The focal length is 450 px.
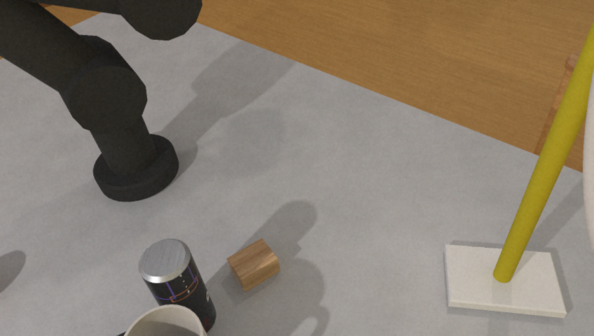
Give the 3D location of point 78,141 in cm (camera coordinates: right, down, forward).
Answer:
(-39.6, -4.8, 82.0)

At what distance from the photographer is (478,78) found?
1.902 meters

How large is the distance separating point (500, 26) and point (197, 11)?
6.604ft

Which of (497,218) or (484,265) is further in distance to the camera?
(497,218)

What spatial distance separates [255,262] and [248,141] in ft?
0.893

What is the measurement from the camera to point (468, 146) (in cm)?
72.4

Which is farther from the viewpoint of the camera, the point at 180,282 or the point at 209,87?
the point at 209,87

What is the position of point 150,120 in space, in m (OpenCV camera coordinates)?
(-0.275, -0.088, 0.846)

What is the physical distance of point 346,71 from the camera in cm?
202.6

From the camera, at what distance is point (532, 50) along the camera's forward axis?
2.019 metres

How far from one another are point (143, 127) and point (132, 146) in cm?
3.4

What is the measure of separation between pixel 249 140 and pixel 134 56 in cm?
42.7

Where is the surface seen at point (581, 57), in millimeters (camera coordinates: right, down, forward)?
(209, -82, 333)

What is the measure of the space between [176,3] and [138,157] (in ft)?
0.794

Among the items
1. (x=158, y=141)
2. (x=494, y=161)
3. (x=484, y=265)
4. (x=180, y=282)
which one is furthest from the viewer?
(x=158, y=141)

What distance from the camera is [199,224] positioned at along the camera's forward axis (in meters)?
0.658

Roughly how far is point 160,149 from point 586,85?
58.9 centimetres

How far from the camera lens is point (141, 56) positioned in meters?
1.020

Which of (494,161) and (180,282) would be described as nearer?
(180,282)

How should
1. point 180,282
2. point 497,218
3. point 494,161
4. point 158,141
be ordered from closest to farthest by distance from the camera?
point 180,282 < point 497,218 < point 494,161 < point 158,141

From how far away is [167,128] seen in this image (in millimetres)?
825

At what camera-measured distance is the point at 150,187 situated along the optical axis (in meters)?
0.691

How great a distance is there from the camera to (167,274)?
1.454ft
